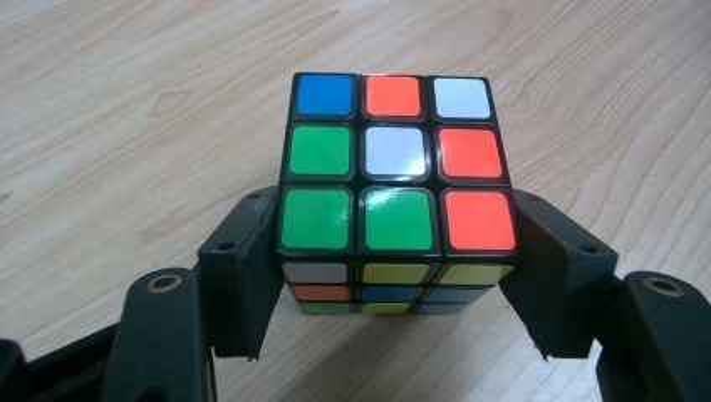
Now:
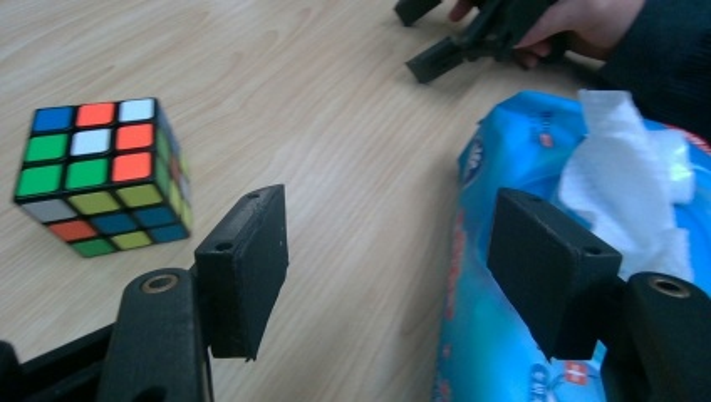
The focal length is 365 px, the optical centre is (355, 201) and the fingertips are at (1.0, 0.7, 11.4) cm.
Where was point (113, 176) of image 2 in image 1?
[446, 237]
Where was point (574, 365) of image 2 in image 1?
out of view
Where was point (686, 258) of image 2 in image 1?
out of view
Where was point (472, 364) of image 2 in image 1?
out of view
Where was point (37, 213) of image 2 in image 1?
[293, 274]
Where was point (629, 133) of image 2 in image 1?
out of view
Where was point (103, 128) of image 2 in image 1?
[410, 125]
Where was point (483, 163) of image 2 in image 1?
out of view
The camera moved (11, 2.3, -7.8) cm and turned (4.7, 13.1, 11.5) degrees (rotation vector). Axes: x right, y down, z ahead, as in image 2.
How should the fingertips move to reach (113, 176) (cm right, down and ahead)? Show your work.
In image 1: (446, 237)
Lens distortion: small
With the camera's turn undone = (446, 237) rotated by (-4.7, -13.1, -11.5) degrees = (370, 256)
Disparity in x = 370 - 113 = 257 px
Pixels from centre = 370 - 355 = 15 px
Depth = (focal length × move right - pixels from centre × move ahead) / disparity = (365 × 11 - 15 × (-7.8)) / 257 = (4015 - (-117)) / 257 = 4132 / 257 = 16.1 cm
Right of the camera = (x - centre x) × depth / focal length = (113 - 355) × 16.1 / 365 = -10.7 cm
Down from the camera = (y - centre y) × depth / focal length = (176 - 201) × 16.1 / 365 = -1.1 cm
Offset = (right, down, depth) - fingertips = (-10.7, -1.1, 16.1) - (1.0, 0.7, 11.4) = (-11.7, -1.8, 4.7) cm
Would closing now pinch that exact spot? no
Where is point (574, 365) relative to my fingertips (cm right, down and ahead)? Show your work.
In image 1: out of view, so can't triangulate
Depth ≈ 13.0 cm
Right of the camera = (x - centre x) × depth / focal length = (574 - 355) × 13.0 / 365 = 7.8 cm
Down from the camera = (y - centre y) × depth / focal length = (365 - 201) × 13.0 / 365 = 5.8 cm
Offset = (right, down, depth) - fingertips = (7.8, 5.8, 13.0) - (1.0, 0.7, 11.4) = (6.8, 5.1, 1.6) cm
Would closing now pinch that exact spot? no
